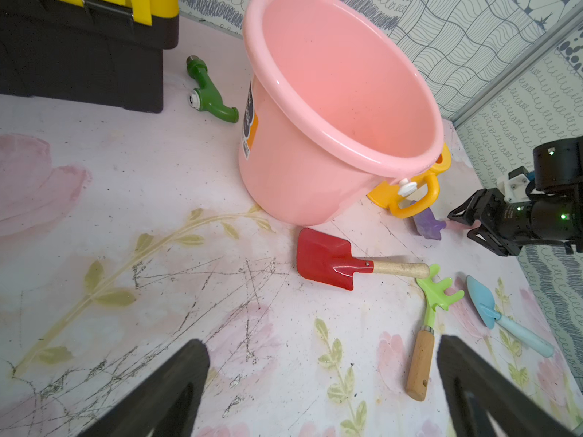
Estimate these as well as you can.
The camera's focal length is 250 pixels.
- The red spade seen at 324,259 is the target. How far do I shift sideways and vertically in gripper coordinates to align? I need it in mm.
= right by 2 / down by 116
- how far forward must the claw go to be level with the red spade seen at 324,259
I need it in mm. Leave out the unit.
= 208
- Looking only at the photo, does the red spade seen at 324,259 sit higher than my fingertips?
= yes
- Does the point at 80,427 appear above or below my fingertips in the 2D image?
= below
